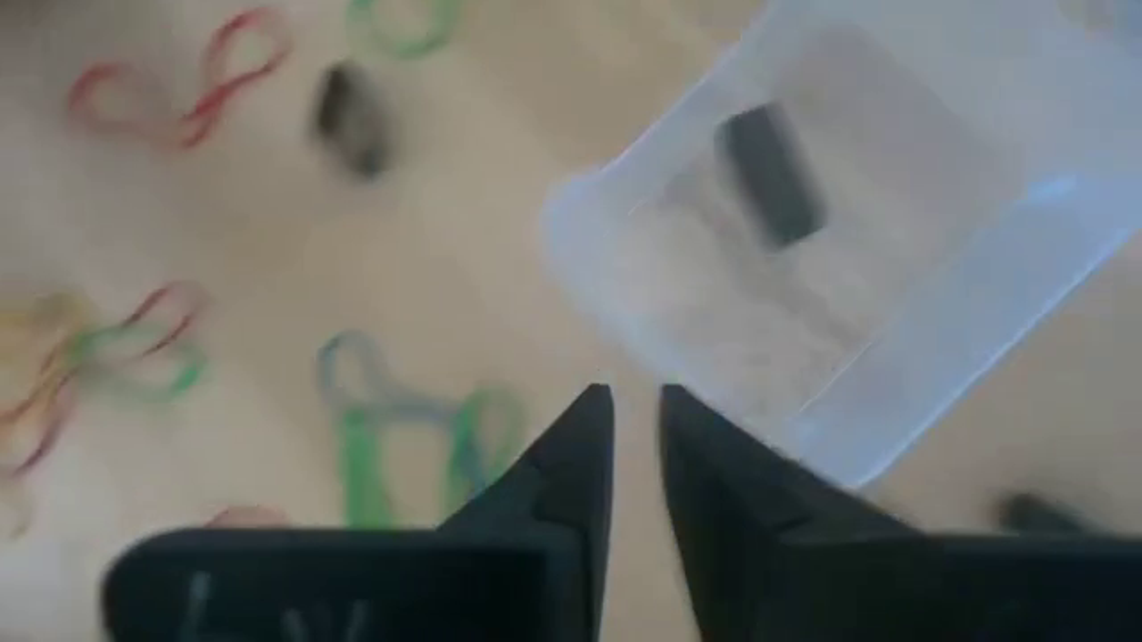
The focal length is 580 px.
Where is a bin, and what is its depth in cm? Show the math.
Location: (857, 232)
Edges: (746, 32), (1028, 330)
Span in pixels = sqrt((1028 - 746)**2 + (330 - 32)**2) = 410 px
Actual span ~ 18.4 cm
Distance from the camera = focal length * actual span / span in pixels = 580 * 18.4 / 410 = 26.0 cm
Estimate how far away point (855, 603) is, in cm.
4.5
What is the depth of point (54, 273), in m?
0.317
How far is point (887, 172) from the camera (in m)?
0.261
